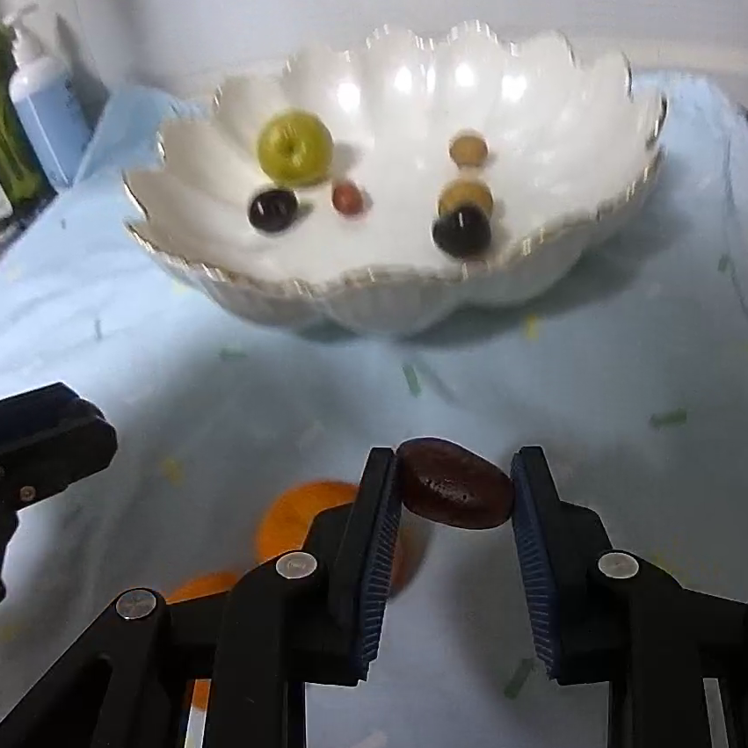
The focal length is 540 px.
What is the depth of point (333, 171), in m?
0.333
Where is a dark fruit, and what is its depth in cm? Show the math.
Location: (464, 233)
Edge pixels: (432, 231), (490, 231)
Span in pixels = 490 - 432 = 58 px
Actual span: about 2.7 cm
Depth = focal length * actual span / span in pixels = 540 * 2.7 / 58 = 25.1 cm
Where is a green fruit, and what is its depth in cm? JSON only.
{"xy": [294, 146], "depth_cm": 30.1}
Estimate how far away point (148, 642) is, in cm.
5.7
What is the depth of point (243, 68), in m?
0.398
